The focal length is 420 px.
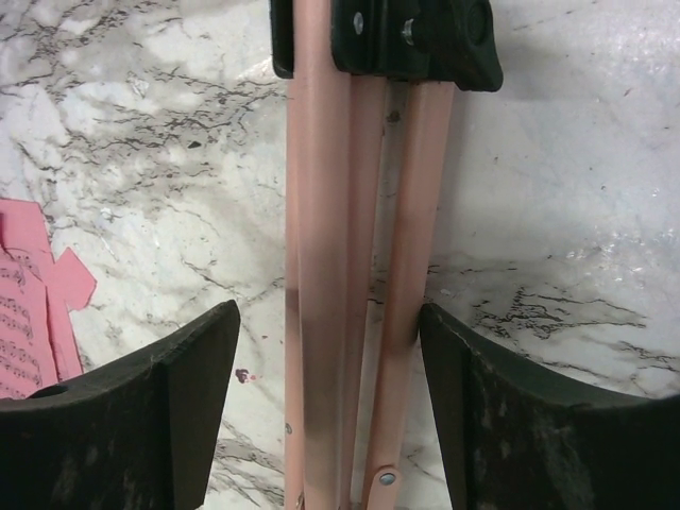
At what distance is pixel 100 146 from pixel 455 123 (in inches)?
6.36

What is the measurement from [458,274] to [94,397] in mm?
117

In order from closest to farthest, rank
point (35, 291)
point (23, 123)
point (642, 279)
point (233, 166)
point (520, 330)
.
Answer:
point (642, 279) < point (520, 330) < point (233, 166) < point (23, 123) < point (35, 291)

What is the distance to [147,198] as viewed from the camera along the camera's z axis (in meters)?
0.193

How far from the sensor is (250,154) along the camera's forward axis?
16.5 centimetres

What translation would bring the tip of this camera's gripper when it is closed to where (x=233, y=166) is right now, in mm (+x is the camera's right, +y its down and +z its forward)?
(-39, -57, 20)

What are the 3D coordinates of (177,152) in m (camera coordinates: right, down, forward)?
(-0.071, -0.045, 0.178)

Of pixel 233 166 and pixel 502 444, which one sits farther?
pixel 233 166

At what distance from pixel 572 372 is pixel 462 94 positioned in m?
0.103

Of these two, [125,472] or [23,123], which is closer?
[125,472]

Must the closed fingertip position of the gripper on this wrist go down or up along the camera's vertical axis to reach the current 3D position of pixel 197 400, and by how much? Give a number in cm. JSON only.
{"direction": "down", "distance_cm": 1.8}

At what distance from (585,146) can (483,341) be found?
2.65 inches

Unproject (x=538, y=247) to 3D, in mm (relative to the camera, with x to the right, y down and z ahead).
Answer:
(64, -4, 136)

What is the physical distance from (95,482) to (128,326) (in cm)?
18.2

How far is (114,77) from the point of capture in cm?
17.7

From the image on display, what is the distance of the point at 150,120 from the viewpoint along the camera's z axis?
0.582 feet

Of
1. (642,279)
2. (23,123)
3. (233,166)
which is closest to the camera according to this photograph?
(642,279)

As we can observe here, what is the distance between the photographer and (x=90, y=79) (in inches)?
7.16

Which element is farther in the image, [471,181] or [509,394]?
[471,181]

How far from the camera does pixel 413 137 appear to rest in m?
0.125

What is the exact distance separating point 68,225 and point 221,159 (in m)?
0.112

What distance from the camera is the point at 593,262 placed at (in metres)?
0.131

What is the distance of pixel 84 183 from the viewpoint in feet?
0.674

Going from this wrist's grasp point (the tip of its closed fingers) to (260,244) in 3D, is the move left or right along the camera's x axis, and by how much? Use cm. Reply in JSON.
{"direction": "left", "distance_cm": 2.9}

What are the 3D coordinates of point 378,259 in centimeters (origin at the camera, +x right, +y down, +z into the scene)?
(1.3, 0.1, 15.9)

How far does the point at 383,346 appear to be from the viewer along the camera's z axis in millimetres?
150

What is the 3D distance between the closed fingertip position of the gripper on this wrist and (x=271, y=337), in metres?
0.055
